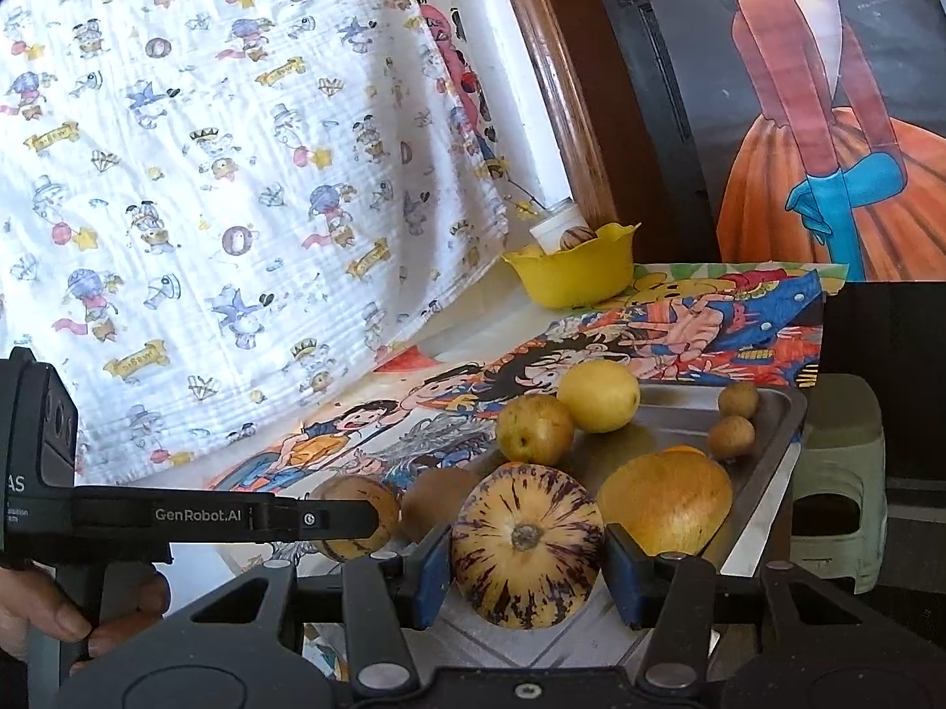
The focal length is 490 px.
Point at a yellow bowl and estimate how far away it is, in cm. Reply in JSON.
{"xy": [586, 274], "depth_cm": 67.1}
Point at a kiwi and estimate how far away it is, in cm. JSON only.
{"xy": [433, 502], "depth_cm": 26.2}
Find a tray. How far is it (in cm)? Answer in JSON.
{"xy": [673, 413], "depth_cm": 35.2}
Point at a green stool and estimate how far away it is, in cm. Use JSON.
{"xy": [844, 452], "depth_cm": 69.1}
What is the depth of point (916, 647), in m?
0.050
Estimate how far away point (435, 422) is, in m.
0.468
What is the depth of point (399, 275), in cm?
61.2
